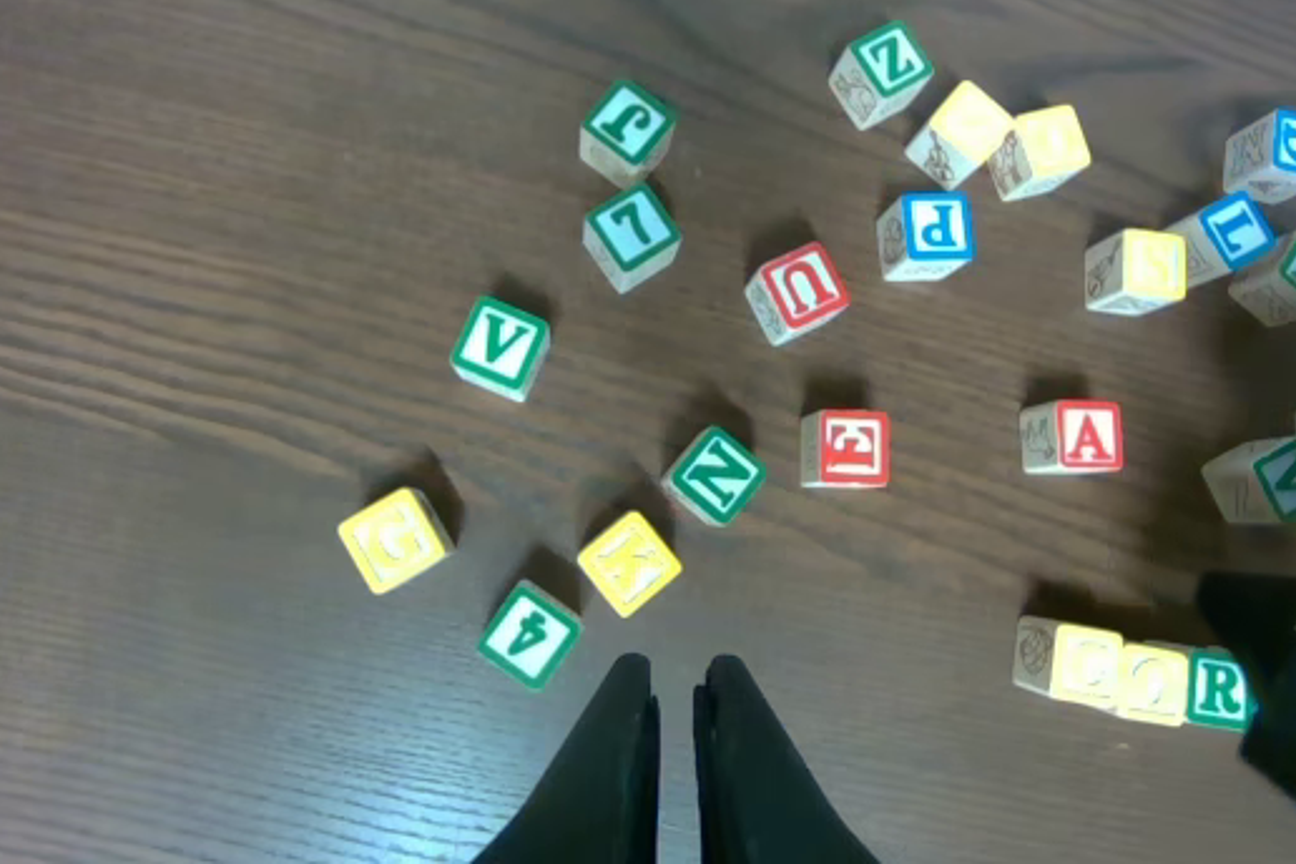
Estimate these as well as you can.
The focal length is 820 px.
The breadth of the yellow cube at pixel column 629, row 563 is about 1 inch.
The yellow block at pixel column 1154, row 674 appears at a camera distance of 13 inches.
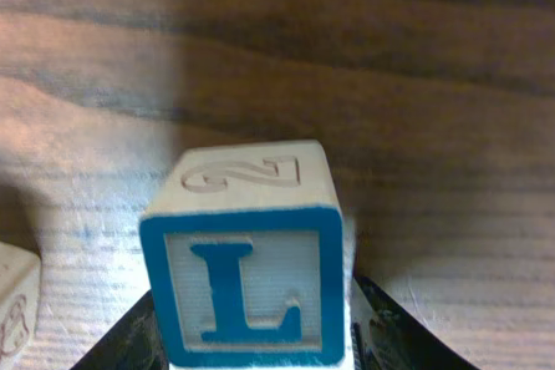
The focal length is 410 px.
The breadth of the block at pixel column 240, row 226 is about 1 inch.
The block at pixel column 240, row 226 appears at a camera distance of 2 inches.
